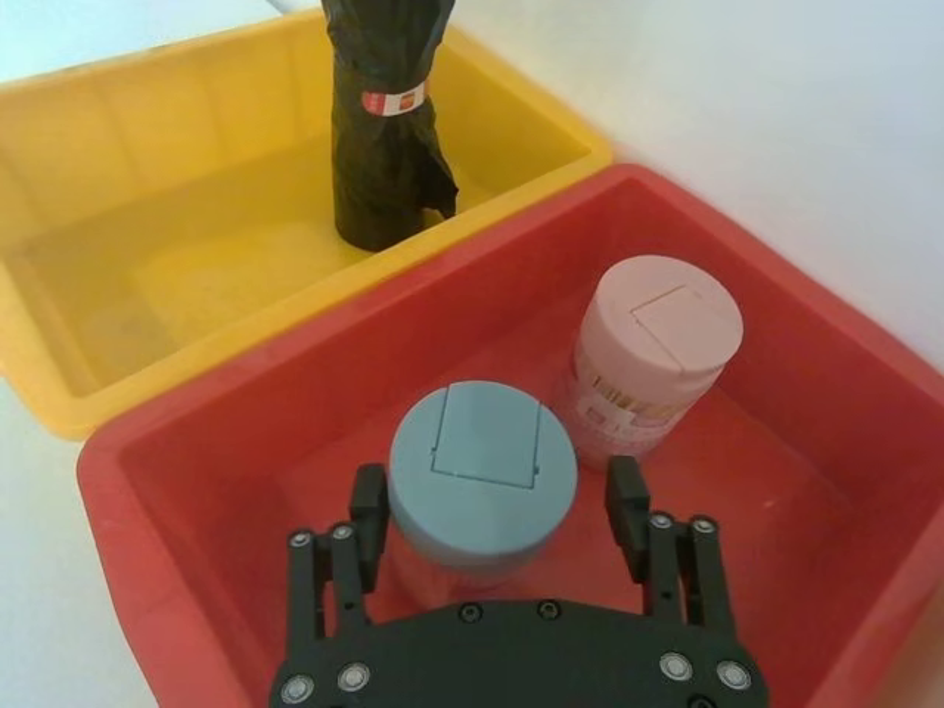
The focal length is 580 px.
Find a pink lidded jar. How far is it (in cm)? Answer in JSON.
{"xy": [655, 354], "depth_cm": 17.8}
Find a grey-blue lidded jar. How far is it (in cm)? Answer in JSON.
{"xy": [480, 480], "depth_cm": 15.3}
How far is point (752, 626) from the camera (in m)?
0.209
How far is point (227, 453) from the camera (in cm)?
18.8
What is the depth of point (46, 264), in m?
0.269
